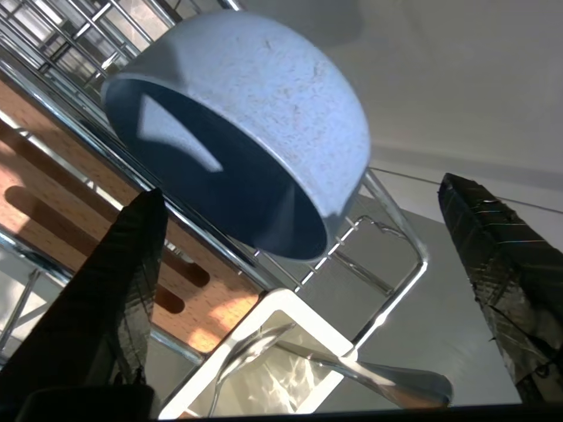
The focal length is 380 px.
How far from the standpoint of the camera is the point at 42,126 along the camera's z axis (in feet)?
0.408

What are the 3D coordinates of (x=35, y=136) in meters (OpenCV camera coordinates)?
(-0.082, -0.025, 0.125)

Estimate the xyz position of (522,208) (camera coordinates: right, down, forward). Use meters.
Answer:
(0.190, -0.002, 0.303)

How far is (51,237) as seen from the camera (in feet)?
0.439

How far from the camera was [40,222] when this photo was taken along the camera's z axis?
131mm

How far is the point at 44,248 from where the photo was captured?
134 millimetres

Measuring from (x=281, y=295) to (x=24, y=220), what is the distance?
0.347 feet

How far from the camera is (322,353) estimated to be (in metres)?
0.198

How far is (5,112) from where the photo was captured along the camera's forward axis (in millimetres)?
119

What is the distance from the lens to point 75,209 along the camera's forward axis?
13.4 cm

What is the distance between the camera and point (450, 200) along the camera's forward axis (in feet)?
0.399

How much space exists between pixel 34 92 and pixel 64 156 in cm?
2.2

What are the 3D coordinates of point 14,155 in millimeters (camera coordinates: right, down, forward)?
(-88, -18, 123)

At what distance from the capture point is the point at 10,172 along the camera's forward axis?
0.406 feet
